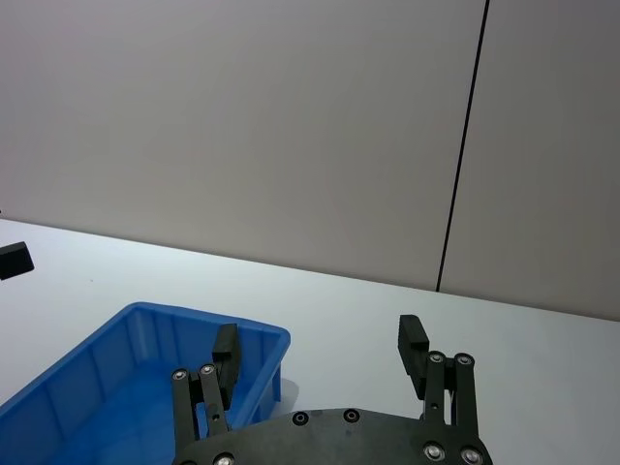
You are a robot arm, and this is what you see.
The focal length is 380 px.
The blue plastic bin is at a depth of 374 mm.
